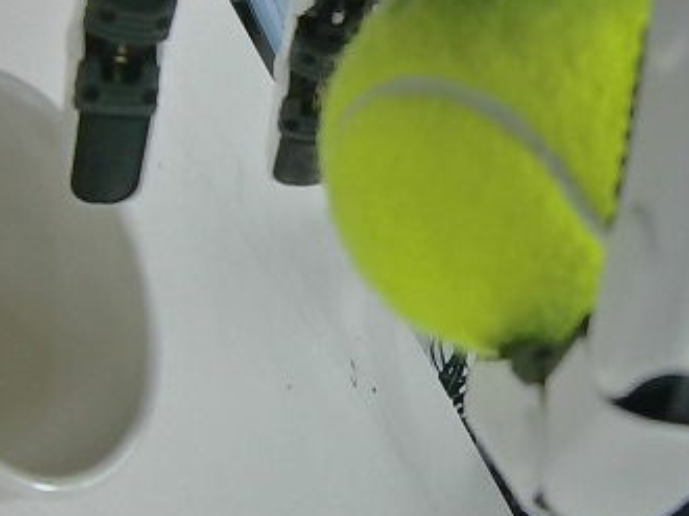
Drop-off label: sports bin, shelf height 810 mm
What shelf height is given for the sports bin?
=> 810 mm
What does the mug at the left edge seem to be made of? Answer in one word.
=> Ceramic
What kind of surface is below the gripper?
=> A plain white surface
Where along the depth axis is the surface at [314, 443], counting from the camera? A rough figure will do. Reply in plain English.
=> Close to 22 in.
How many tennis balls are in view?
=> Just one
Is the ball located at [472, 161] out past 2 in from the camera? Answer yes or no.
=> Yes.
Quick one: depth of the surface at [591, 118]? A rough figure will do. Reply in plain English.
=> Looks like 4 in.
distance from camera to the surface at [642, 228]? A rough figure will do. Reply in plain English.
=> That's 3 in.
